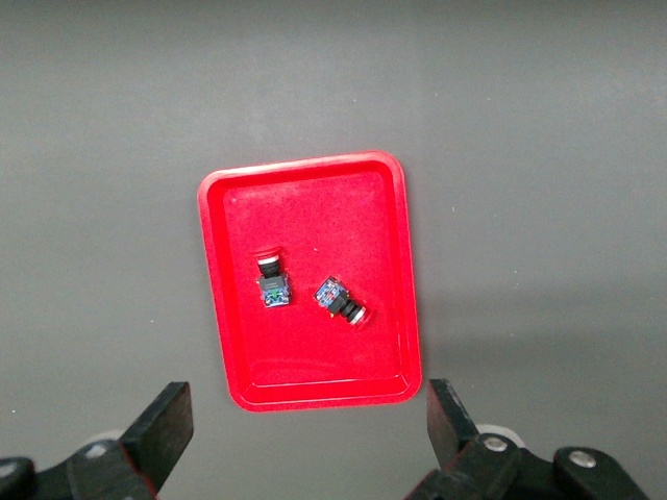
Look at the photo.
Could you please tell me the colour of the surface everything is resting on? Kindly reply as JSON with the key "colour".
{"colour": "grey"}
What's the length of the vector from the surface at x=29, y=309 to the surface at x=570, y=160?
That's roughly 0.780 metres.
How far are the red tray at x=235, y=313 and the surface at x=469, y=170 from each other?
approx 0.367 metres
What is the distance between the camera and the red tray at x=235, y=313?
The depth is 0.562 metres.
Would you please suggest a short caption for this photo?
Two small components in a red tray
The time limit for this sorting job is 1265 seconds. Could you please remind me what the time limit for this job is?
1265 seconds
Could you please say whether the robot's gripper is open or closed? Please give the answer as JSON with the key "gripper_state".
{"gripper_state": "open"}
